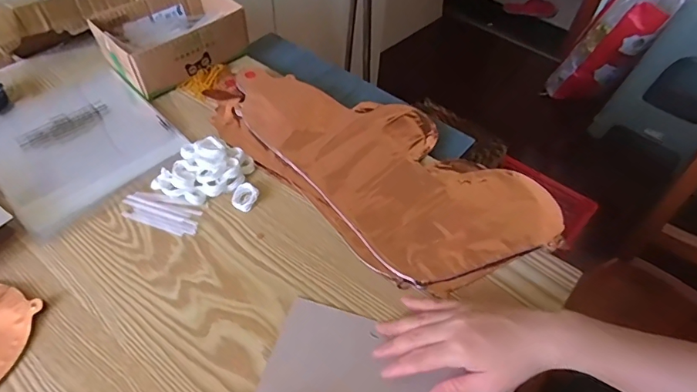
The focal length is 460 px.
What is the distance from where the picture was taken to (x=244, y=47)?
715 mm

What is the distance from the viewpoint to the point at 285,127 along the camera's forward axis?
594 millimetres

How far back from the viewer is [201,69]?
668mm

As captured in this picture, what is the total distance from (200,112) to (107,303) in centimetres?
28.3

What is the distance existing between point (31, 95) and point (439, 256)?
0.609 meters

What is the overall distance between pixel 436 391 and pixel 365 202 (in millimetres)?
231

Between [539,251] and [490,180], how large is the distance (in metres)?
0.102

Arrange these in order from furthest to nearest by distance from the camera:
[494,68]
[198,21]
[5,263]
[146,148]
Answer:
[494,68] → [198,21] → [146,148] → [5,263]

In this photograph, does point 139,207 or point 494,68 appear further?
point 494,68

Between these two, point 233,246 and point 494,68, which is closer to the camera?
point 233,246

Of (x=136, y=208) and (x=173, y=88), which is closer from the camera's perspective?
(x=136, y=208)

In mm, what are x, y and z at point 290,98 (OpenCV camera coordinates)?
(-80, -131, 627)

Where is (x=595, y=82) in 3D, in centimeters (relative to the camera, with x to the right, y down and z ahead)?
(100.3, -46.1, 192.4)

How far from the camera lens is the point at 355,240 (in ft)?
1.650

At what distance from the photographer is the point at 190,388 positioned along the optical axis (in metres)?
0.394

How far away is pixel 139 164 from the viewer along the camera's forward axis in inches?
22.14

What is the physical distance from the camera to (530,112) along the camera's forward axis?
1.967 m

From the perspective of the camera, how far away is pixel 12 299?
433 mm

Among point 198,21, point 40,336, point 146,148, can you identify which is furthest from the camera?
point 198,21

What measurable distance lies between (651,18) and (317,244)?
173.6 cm

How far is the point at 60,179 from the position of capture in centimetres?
54.0

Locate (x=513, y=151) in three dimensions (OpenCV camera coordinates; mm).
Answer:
(756, -202, 2141)

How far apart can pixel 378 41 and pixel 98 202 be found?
4.351ft
